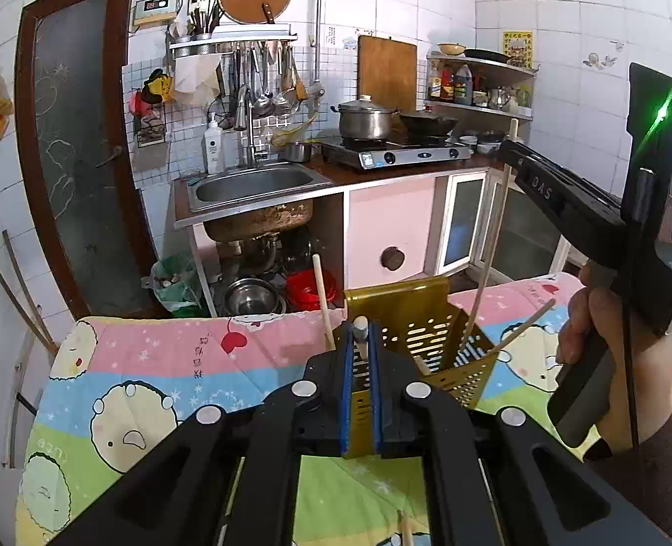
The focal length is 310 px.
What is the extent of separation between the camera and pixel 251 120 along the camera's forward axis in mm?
1198

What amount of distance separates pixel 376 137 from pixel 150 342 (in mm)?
1174

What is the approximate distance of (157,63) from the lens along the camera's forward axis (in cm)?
92.8

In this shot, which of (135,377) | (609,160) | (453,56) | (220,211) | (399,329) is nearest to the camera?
(399,329)

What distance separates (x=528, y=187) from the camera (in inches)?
5.60

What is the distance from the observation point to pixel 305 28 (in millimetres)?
1156

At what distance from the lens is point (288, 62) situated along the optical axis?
118.7 centimetres

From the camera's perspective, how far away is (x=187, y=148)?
1.21m

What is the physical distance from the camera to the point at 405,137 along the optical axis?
4.734 ft

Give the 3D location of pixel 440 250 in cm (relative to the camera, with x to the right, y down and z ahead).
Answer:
(55.4, -11.6, 156.6)

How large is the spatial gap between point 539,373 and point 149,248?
161.7 centimetres

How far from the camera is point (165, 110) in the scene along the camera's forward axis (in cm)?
106.8

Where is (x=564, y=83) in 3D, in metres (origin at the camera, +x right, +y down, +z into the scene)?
(1.403, -1.163, 1.219)

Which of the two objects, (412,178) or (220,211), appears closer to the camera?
(220,211)

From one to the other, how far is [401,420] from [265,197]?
0.98 meters

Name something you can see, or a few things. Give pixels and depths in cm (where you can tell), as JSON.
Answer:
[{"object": "yellow perforated utensil holder", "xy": [424, 336], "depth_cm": 31.4}, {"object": "cartoon-print cloth", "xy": [162, 386], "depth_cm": 34.9}, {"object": "pot", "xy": [365, 121], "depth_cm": 119.1}, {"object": "sink", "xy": [256, 188]}, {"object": "dark door", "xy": [78, 138]}]

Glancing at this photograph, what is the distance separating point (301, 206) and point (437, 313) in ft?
2.97

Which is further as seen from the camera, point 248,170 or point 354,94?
point 354,94
